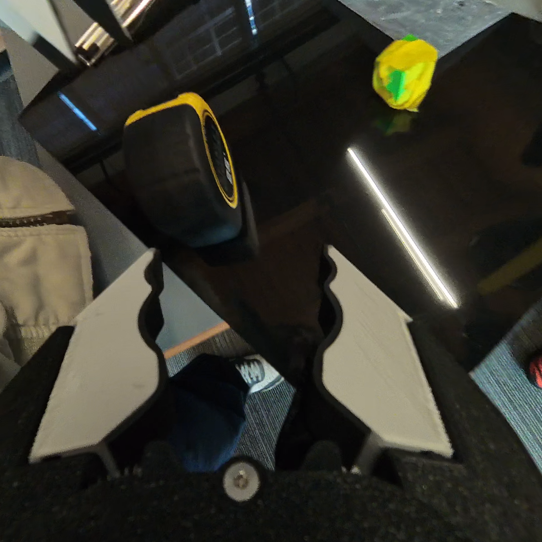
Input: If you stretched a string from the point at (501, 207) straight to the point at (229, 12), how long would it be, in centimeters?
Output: 27.1 cm.
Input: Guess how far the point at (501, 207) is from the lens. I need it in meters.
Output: 0.207 m.
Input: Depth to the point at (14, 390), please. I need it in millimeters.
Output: 65 mm.
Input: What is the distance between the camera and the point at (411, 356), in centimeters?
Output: 8.2 cm.
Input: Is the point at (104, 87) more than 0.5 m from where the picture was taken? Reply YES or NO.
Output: NO.
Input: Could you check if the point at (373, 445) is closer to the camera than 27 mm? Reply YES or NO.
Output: NO.
